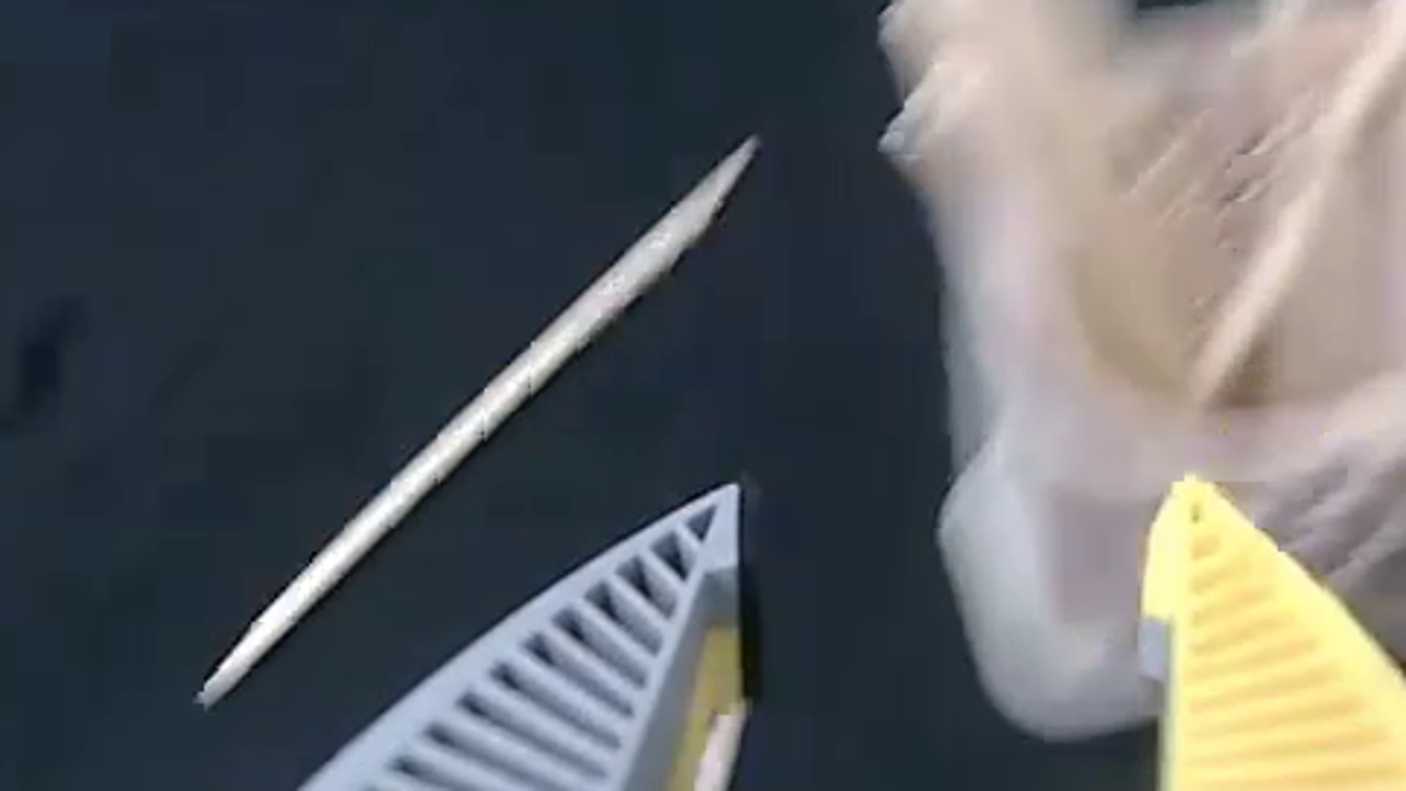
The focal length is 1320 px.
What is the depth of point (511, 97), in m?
0.376
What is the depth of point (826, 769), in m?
0.292
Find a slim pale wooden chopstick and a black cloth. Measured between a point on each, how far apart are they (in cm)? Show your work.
Slim pale wooden chopstick: at (660, 249), depth ≈ 35.1 cm
Black cloth: at (263, 179), depth ≈ 37.1 cm
Offset in the image plane ≈ 11.4 cm
Depth offset = 37.1 − 35.1 = 2.0 cm
Total distance = √(offset in the image plane² + depth offset²) = √(11.4² + 2.0²) = 11.6 cm
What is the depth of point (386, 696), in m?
0.307
